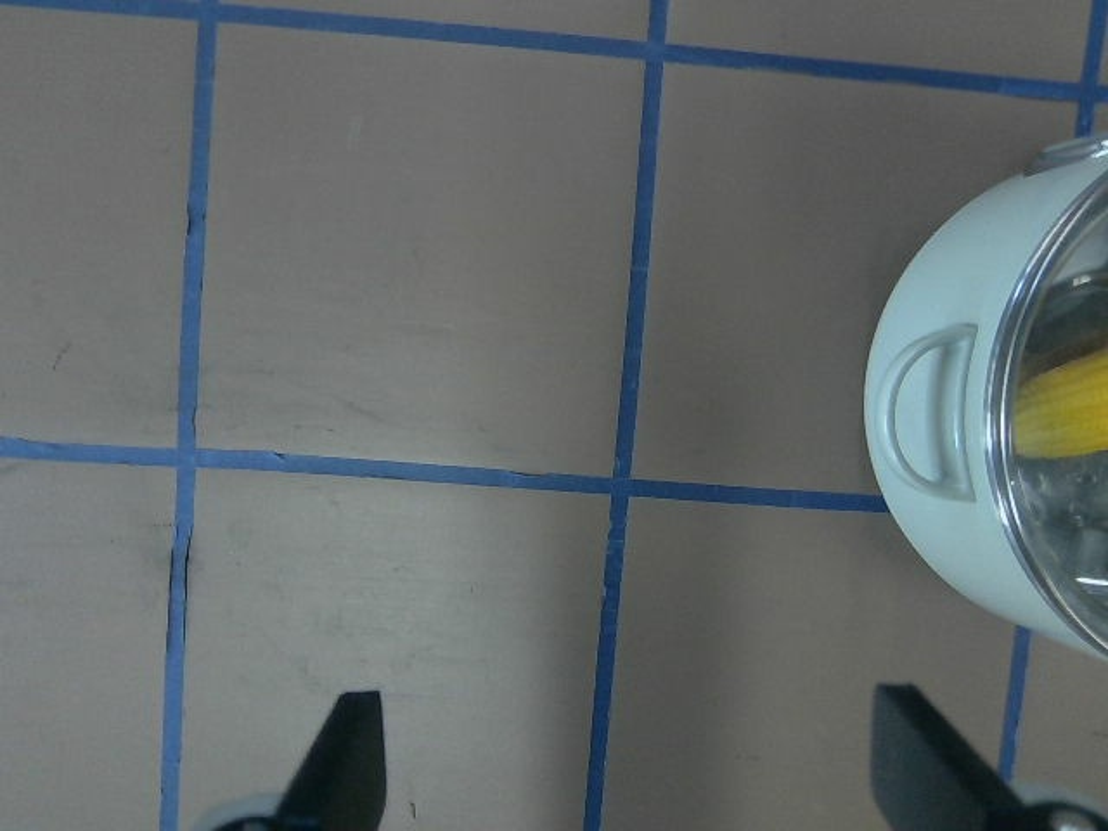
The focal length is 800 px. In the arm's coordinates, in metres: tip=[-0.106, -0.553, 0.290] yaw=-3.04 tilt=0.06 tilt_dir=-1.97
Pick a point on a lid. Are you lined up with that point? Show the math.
Lid: pixel (1048, 380)
Spot straight below the gripper: (567, 494)
Error right in the image ≈ 0.228 m
Error up in the image ≈ 0.060 m
Image right, in the arm's axes = (cos(yaw), sin(yaw)) = (cos(-3.04), sin(-3.04)) = (-0.995, -0.101)
Image up, in the arm's axes = (-sin(yaw), cos(yaw)) = (0.101, -0.995)
Move = error right × image right + error up × image up = 0.228 × (-0.995, -0.101) + 0.060 × (0.101, -0.995) = (-0.221, -0.083) m
Goal = tip + move = (-0.106, -0.553) + (-0.221, -0.083) = (-0.327, -0.636) m
Distance to move = √((-0.221)² + (-0.083)²) = 0.236 m
Lined up (within 0.02 m)? 0.236 ≥ 0.02, so no
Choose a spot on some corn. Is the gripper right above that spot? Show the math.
Corn: pixel (1060, 423)
Spot straight below the gripper: (567, 494)
Error right in the image ≈ 0.227 m
Error up in the image ≈ 0.040 m
Image right, in the arm's axes = (cos(yaw), sin(yaw)) = (cos(-3.04), sin(-3.04)) = (-0.995, -0.101)
Image up, in the arm's axes = (-sin(yaw), cos(yaw)) = (0.101, -0.995)
Move = error right × image right + error up × image up = 0.227 × (-0.995, -0.101) + 0.040 × (0.101, -0.995) = (-0.222, -0.063) m
Goal = tip + move = (-0.106, -0.553) + (-0.222, -0.063) = (-0.328, -0.616) m
Distance to move = √((-0.222)² + (-0.063)²) = 0.231 m
Lined up (within 0.02 m)? 0.231 ≥ 0.02, so no
